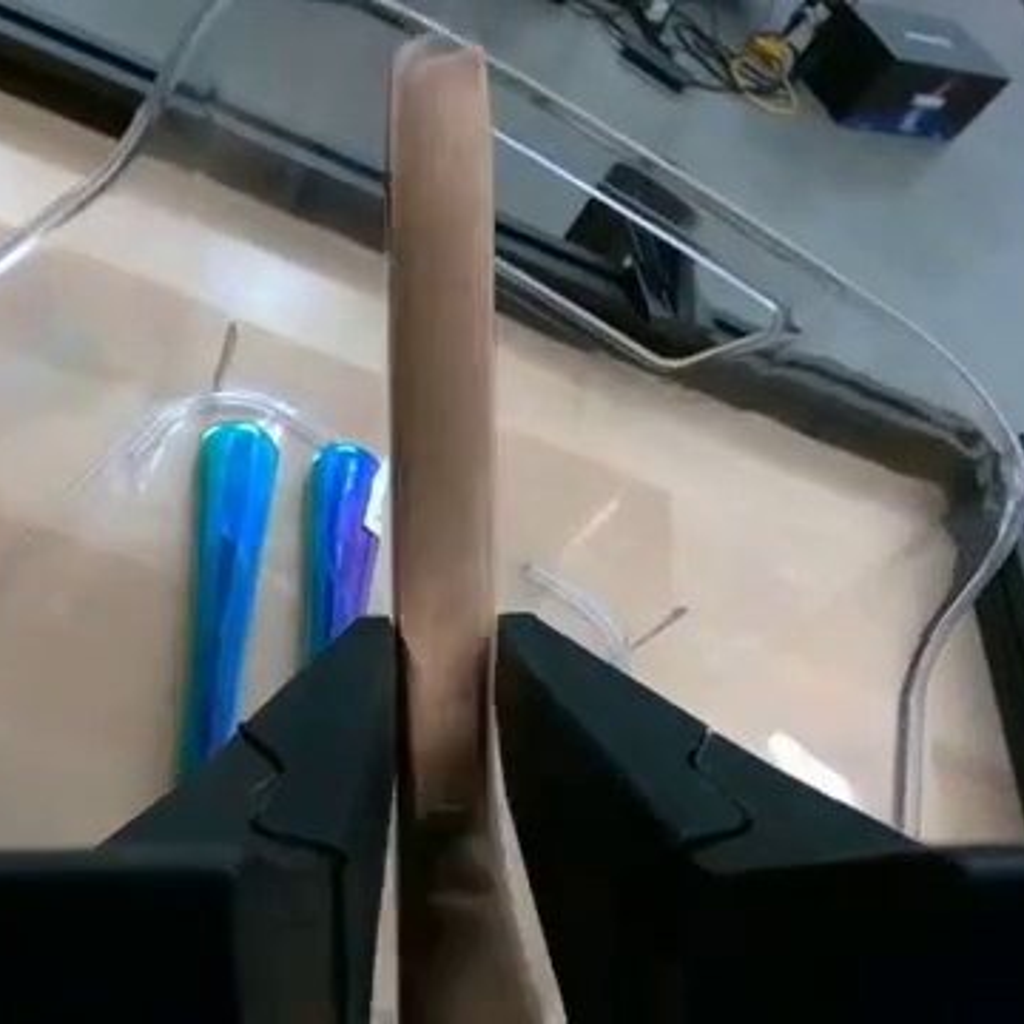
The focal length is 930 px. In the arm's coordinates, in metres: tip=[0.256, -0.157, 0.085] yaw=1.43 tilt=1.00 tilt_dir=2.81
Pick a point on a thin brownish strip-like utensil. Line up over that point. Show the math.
Thin brownish strip-like utensil: at (439, 342)
Where the gripper would land: (464, 669)
Error right in the picture ≈ -0.011 m
Error up in the picture ≈ 0.026 m
Picture right, in the arm's axes = (cos(yaw), sin(yaw)) = (cos(1.43), sin(1.43)) = (0.140, 0.990)
Picture up, in the arm's axes = (-sin(yaw), cos(yaw)) = (-0.990, 0.140)
Move = error right × picture right + error up × picture up = -0.011 × (0.140, 0.990) + 0.026 × (-0.990, 0.140) = (-0.027, -0.007) m
New position = tip + move = (0.256, -0.157) + (-0.027, -0.007) = (0.229, -0.164) m
Length of the move = √((-0.027)² + (-0.007)²) = 0.028 m
Lined up before the move (within 0.02 m)? 0.028 ≥ 0.02, so no
